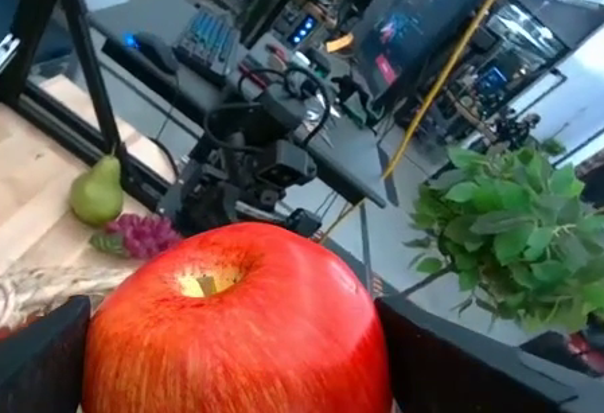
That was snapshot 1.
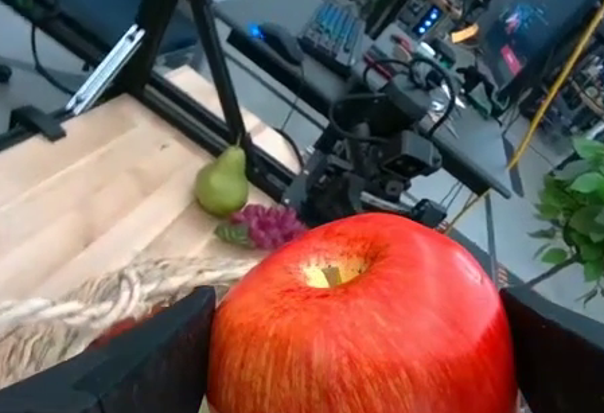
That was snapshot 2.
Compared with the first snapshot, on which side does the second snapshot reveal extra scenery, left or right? left
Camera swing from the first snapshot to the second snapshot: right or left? left
